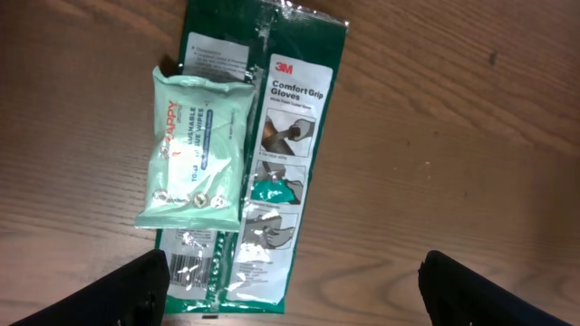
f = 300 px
The pale green wipes pack @ 202,107 on the left side of the tool? -> yes
Left or right: which way must the jaws travel to line up with the long dark green glove pack @ 265,43? -> left
How much approach distance remains between the fingertips and the pale green wipes pack @ 202,107 in cm? Leave out the unit. -> 15.0
